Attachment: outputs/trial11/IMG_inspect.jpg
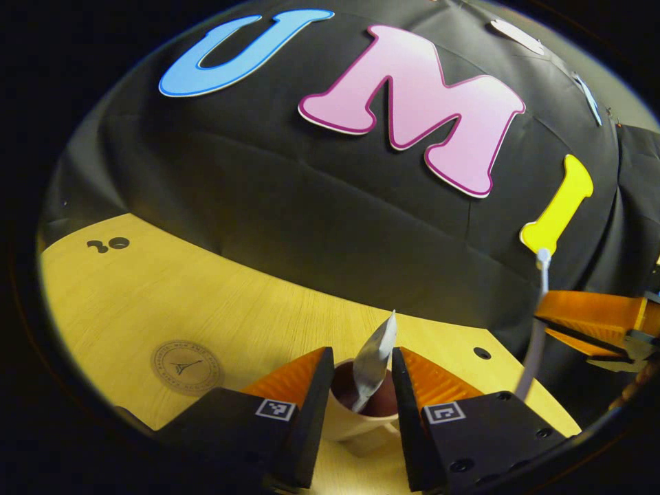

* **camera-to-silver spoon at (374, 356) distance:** 13.3 cm
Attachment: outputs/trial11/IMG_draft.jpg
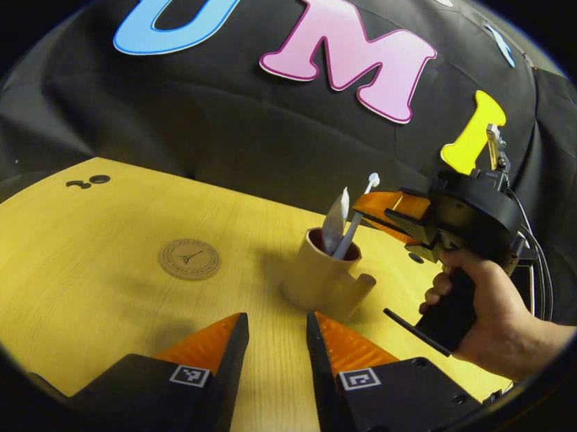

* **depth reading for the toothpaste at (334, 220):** 25.6 cm
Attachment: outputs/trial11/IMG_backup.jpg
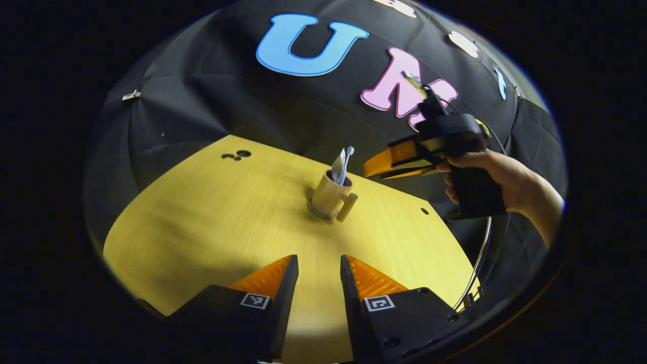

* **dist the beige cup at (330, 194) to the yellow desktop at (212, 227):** 26.5 cm
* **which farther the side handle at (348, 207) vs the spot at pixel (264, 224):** the side handle at (348, 207)
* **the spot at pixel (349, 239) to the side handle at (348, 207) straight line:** 9.4 cm
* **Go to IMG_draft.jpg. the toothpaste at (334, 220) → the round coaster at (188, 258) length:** 20.8 cm
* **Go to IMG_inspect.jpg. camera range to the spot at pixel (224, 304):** 31.7 cm
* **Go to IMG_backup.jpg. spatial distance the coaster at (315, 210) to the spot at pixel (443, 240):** 60.6 cm
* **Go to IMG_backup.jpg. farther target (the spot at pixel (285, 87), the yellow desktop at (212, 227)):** the spot at pixel (285, 87)
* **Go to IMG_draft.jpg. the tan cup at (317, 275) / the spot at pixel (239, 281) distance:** 10.9 cm
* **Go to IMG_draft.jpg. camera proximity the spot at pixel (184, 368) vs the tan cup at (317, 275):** the spot at pixel (184, 368)
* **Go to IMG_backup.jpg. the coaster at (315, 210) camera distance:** 40.2 cm
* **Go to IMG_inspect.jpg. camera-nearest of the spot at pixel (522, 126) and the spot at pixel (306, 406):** the spot at pixel (306, 406)
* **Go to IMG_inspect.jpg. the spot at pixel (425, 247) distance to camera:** 36.9 cm
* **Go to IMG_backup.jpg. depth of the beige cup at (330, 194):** 36.6 cm
